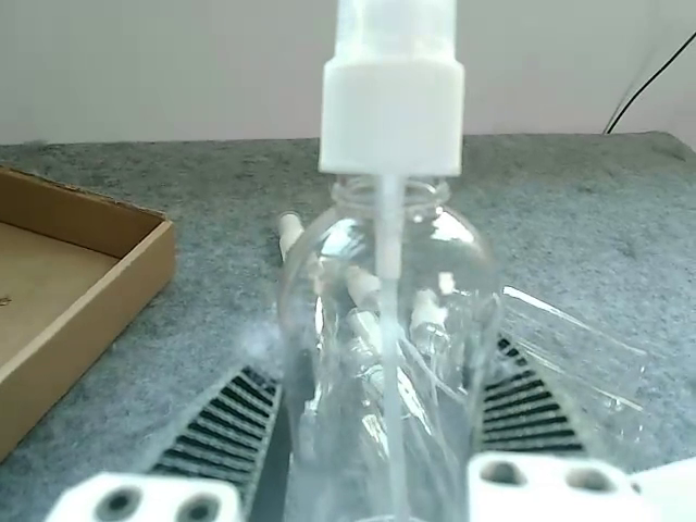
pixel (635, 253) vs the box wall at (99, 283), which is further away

Probably pixel (635, 253).

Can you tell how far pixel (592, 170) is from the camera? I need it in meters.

Roughly 0.528 meters from the viewpoint.

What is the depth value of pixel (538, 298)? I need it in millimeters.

Roughly 342 millimeters from the viewpoint.

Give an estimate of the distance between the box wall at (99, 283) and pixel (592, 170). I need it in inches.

Roughly 19.4 inches.

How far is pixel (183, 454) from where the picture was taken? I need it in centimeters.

Somewhere near 8.5 centimeters.

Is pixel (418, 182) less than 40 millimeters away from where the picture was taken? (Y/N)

N

